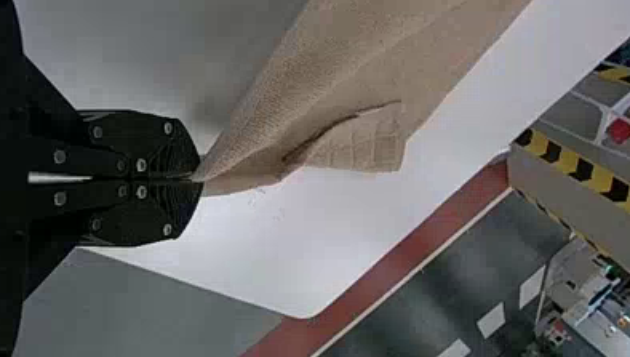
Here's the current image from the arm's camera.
1. What distance is the spot at x=422, y=285 from the camera at?
Roughly 3.27 m from the viewpoint.
2. Tell me by how much the spot at x=394, y=268 is farther from the camera than the spot at x=82, y=327.
1.23 m farther.
3. how much farther is the spot at x=566, y=269 compared to the spot at x=106, y=311
4.31 m.
4. What's the 3D distance the spot at x=422, y=325 to the spot at x=566, y=269?
They're about 3.40 m apart.
5. Not the pixel distance, the real one: how far is the spot at x=106, y=311 from the spot at x=82, y=327?
0.11 m or so.
6. Which one is closer to the lens, the spot at x=597, y=240 or the spot at x=422, y=325, in this image?
That would be the spot at x=597, y=240.
